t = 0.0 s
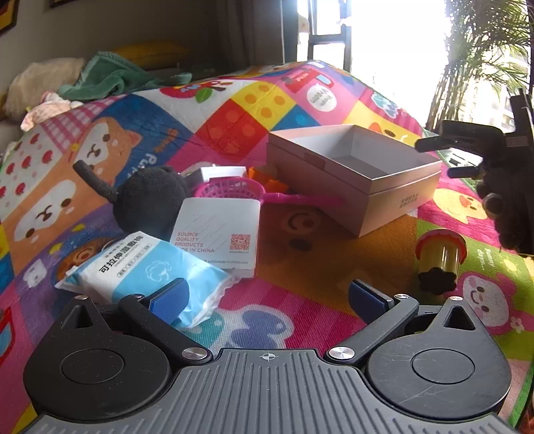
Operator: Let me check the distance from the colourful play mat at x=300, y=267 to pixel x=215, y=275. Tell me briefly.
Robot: Approximately 3.3 in.
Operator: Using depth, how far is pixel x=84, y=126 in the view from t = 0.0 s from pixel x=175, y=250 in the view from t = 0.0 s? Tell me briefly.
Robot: ~16.4 in
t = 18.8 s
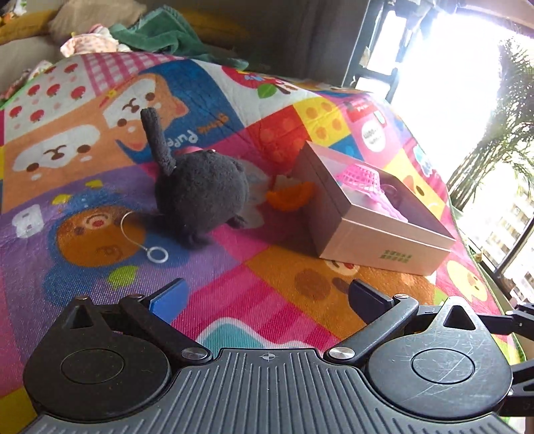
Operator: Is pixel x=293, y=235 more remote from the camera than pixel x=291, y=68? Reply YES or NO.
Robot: NO
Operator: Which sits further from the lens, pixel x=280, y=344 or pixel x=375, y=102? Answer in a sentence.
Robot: Pixel x=375, y=102 is further.
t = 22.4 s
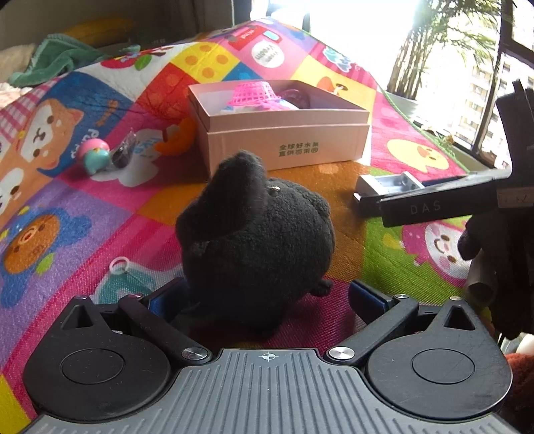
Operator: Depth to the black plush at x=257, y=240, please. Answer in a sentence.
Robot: That's 4.3 in.
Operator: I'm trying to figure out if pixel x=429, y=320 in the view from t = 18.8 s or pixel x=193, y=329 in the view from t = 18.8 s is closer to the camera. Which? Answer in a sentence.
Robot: Pixel x=429, y=320 in the view from t = 18.8 s is in front.
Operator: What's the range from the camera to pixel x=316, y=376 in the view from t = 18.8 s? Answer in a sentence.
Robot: I'd say 2.1 in.
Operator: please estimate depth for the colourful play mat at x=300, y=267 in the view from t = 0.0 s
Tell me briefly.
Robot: 8.9 in, roughly.
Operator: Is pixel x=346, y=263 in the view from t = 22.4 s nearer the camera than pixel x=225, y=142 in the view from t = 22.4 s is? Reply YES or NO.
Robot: YES
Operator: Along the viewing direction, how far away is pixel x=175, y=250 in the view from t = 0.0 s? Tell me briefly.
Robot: Estimated at 6.9 in.
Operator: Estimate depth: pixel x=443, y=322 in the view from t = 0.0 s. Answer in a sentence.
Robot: Pixel x=443, y=322 in the view from t = 0.0 s sits about 2.6 in away.
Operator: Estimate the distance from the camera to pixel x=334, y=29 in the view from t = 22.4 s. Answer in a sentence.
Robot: The depth is 79.2 in.
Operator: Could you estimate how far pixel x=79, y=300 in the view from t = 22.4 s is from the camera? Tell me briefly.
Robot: Estimated at 3.0 in.
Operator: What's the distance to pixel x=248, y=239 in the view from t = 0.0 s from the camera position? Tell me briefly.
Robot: 8.6 in.
